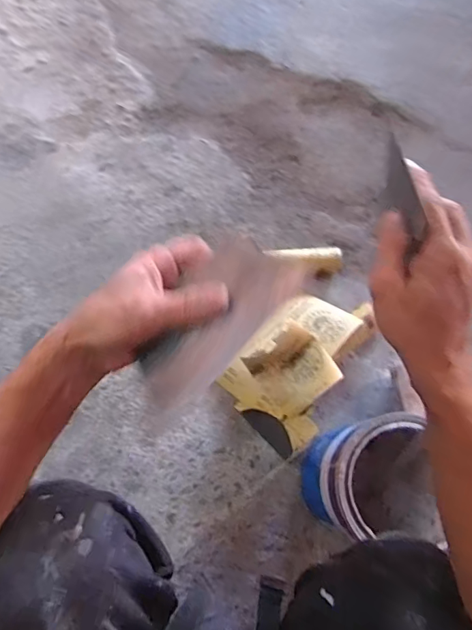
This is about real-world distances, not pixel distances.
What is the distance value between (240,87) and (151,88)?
17.6cm

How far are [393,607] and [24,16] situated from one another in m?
1.159

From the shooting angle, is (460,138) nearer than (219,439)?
No

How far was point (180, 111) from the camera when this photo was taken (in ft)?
3.133

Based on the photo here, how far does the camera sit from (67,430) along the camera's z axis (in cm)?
75.5

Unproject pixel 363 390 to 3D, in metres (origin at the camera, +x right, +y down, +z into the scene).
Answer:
(0.209, 0.124, 0.802)

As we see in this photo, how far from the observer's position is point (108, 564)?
0.348 m

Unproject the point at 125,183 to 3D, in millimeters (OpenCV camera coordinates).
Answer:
(-205, -243, 892)

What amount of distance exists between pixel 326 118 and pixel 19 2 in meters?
0.672

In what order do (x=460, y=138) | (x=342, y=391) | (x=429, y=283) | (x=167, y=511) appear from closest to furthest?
1. (x=429, y=283)
2. (x=167, y=511)
3. (x=342, y=391)
4. (x=460, y=138)

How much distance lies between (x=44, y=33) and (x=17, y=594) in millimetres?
1015

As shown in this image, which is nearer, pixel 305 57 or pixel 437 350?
pixel 437 350

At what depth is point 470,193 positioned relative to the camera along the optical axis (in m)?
0.857

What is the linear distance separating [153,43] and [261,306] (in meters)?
0.881

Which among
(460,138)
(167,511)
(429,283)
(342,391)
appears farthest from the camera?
(460,138)

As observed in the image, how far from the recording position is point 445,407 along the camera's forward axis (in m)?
0.365

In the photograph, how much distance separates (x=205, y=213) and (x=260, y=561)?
1.925ft

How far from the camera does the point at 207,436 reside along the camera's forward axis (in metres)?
0.760

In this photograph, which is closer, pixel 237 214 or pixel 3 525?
pixel 3 525

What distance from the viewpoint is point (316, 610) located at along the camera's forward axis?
0.407 meters

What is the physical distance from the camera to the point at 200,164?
0.936 metres

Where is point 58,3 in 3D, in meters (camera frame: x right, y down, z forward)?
(-0.366, -0.640, 0.989)

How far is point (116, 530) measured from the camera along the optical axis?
1.188ft
